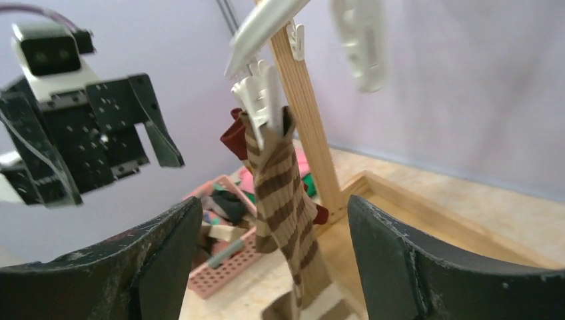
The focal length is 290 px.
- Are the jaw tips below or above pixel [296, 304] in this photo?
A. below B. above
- B.
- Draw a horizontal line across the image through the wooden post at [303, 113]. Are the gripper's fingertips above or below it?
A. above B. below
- B.
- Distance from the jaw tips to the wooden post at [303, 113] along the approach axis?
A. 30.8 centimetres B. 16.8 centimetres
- A.
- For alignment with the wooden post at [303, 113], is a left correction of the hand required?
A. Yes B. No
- B.
